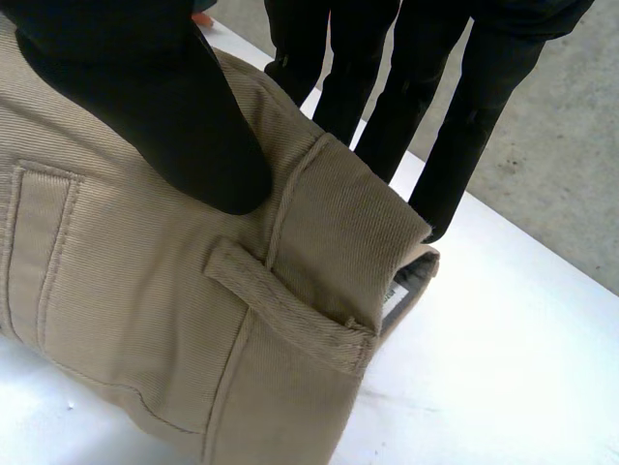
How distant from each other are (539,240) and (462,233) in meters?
0.214

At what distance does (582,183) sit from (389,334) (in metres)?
0.466

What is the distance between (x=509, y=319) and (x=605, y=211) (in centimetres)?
32.2

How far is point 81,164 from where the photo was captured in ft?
0.379

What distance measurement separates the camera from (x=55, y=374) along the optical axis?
16.6 centimetres

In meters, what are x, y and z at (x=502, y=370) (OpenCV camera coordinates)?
(0.150, 0.108, 0.289)

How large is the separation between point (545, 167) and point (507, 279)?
24.7 centimetres

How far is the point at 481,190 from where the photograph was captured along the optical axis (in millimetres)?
623

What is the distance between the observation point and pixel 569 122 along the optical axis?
0.537m

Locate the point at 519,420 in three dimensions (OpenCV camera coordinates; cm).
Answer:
(14.5, 13.0, 25.5)

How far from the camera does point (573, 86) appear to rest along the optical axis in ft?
1.717

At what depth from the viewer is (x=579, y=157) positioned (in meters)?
0.540

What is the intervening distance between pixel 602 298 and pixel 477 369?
0.371 meters

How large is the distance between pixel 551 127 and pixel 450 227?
0.804 ft

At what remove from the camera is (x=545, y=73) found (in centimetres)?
53.7

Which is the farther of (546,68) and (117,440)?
(546,68)

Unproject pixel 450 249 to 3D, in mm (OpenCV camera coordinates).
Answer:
(158, 22, 419)

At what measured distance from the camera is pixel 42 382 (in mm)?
162

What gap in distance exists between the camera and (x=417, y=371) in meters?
0.249

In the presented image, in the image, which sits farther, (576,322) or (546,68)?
(546,68)

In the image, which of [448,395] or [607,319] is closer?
[448,395]

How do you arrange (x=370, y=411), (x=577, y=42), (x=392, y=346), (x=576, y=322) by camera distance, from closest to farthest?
(x=370, y=411) → (x=392, y=346) → (x=576, y=322) → (x=577, y=42)

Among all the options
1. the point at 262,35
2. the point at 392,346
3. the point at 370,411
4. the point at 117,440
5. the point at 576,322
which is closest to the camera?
the point at 117,440
